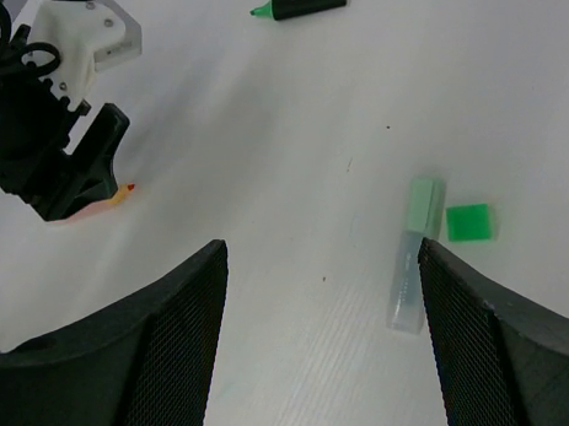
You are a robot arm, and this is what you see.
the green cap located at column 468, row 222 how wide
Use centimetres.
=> It measures about 3.2 centimetres.
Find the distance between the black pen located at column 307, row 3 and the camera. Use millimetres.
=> I'd estimate 464 millimetres.
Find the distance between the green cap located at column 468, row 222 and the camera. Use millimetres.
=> 350 millimetres.
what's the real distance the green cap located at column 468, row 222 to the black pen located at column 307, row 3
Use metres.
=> They're about 0.264 metres apart.
